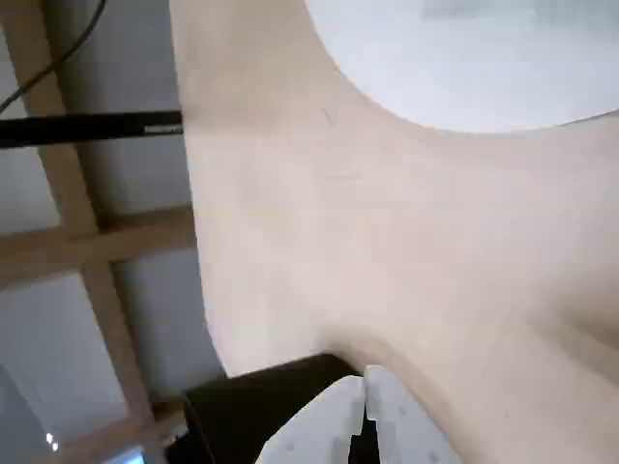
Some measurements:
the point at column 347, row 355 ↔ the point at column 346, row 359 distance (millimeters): 3
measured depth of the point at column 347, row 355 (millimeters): 192
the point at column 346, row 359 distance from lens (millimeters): 194
